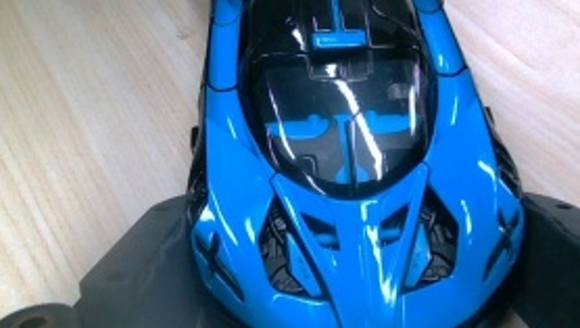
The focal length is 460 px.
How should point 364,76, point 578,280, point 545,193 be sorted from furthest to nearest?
point 545,193 → point 364,76 → point 578,280

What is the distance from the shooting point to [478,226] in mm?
81

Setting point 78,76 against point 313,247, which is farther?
point 78,76

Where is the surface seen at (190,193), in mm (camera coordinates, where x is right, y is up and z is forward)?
(-18, -5, 83)

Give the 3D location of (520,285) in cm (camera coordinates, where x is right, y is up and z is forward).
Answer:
(4.2, -2.2, 7.9)

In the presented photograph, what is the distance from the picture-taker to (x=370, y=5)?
3.63 inches

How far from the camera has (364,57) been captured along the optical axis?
3.43 inches

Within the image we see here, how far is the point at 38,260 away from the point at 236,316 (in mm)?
58

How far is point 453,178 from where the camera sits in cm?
8.7

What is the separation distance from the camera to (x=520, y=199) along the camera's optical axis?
7.8 cm

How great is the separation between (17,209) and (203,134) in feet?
0.204

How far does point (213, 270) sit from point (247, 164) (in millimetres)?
25

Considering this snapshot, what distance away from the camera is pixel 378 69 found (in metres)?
0.087

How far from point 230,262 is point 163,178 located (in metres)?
0.050

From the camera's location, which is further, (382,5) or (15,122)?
(15,122)

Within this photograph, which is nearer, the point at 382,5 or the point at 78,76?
the point at 382,5

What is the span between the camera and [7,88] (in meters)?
0.145

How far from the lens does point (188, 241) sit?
80 mm

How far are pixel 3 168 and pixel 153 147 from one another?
41mm

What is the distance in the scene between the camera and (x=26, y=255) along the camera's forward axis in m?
0.112

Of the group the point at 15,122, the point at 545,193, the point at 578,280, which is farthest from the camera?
the point at 15,122

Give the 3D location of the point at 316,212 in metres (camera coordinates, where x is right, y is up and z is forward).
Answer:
(0.005, -0.009, 0.088)

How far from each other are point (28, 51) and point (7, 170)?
4.7cm
